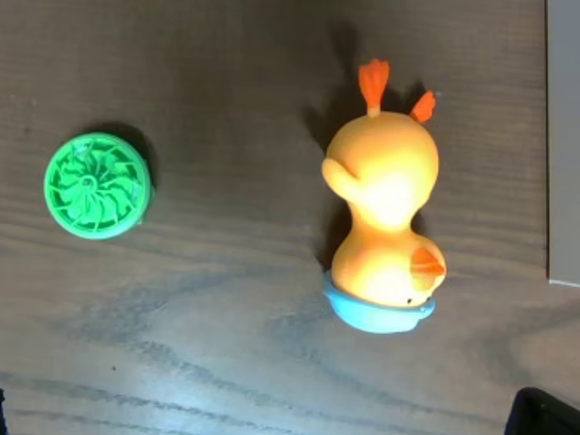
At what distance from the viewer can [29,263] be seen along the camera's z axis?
0.27m

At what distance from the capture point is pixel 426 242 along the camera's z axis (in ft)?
0.82

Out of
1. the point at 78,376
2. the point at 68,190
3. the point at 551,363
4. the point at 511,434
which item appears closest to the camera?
the point at 511,434

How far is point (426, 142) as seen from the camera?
0.816 feet

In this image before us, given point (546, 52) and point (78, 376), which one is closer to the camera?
point (78, 376)

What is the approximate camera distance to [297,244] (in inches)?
11.13

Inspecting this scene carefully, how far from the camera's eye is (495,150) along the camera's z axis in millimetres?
293

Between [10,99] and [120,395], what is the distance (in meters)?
0.17

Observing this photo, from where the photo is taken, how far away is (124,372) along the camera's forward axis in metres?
0.27

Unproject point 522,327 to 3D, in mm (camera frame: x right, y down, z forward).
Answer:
(126, 60, 292)

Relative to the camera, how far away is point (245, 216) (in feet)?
0.92

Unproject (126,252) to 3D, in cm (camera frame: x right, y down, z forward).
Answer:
(-8.8, 1.9, 27.5)

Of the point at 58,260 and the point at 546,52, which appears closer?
the point at 58,260

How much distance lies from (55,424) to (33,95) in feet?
0.58

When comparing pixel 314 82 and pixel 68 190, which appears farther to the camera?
pixel 314 82

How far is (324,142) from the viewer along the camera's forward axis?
11.24 inches

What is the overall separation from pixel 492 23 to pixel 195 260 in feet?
0.68

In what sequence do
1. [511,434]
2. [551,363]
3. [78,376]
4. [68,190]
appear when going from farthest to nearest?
[551,363] → [78,376] → [68,190] → [511,434]

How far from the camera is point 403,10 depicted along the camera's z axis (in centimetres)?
29.1

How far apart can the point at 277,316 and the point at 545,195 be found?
160 millimetres

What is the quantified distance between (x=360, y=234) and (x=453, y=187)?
7.6 cm

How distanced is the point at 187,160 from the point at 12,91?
0.10 meters

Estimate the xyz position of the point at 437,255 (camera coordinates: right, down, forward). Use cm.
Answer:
(6.7, 1.8, 24.6)
